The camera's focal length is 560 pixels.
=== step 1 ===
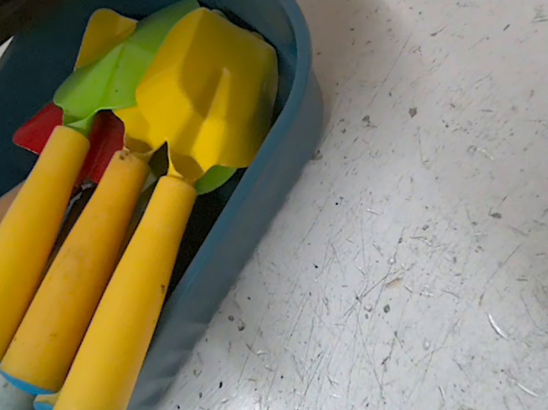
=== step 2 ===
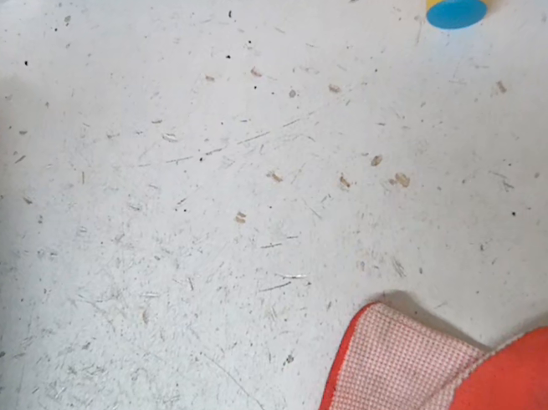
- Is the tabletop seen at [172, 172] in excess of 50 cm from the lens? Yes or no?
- No
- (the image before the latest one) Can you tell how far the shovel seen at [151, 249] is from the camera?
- 24.4 cm
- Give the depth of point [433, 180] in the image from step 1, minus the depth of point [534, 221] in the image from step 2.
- 5.0 cm
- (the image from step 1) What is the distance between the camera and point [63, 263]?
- 24.1 cm
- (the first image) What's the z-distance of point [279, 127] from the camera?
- 24.3 cm
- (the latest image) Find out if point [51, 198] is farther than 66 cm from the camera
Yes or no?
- No
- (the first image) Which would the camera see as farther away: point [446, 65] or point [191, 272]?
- Point [446, 65]
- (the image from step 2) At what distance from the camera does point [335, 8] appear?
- 27.6 cm
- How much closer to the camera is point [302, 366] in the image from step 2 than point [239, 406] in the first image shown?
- 3.9 cm
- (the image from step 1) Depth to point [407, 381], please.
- 25.3 cm
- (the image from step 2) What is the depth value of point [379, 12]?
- 26.7 cm
